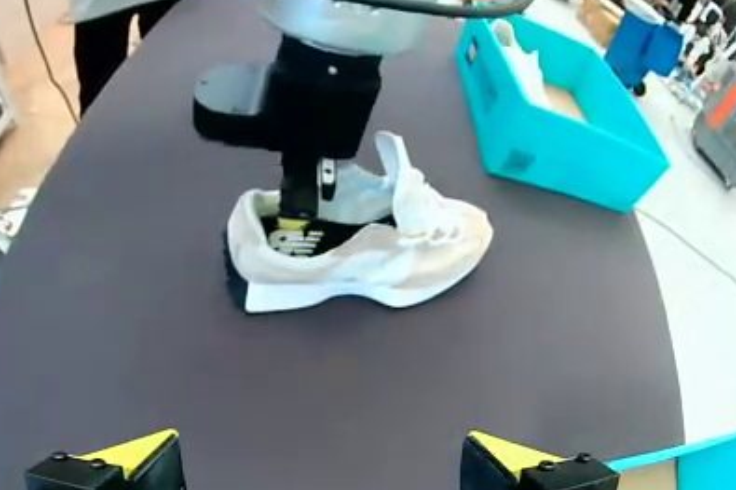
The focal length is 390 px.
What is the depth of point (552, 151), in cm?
45.6
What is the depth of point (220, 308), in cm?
39.7
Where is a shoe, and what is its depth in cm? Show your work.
Location: (420, 252)
Edge pixels: (242, 289), (444, 198)
Apparent span = √((444 − 242)² + (289 − 198)²) = 222 px
Actual span ≈ 22.4 cm
Depth = focal length × actual span / apparent span = 390 × 22.4 / 222 = 39.4 cm
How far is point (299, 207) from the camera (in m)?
0.246
